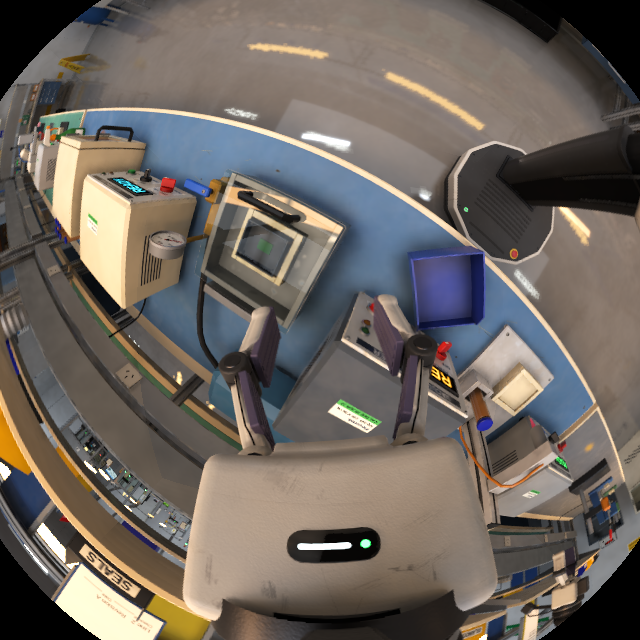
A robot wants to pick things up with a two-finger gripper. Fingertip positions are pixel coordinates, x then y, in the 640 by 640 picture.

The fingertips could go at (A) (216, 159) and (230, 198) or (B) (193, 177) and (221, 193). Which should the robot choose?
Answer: B

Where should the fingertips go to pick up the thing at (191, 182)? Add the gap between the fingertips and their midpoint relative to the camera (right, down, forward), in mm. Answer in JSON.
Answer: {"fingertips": [[201, 169], [212, 208]], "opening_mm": 89, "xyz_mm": [-217, -251, 361]}

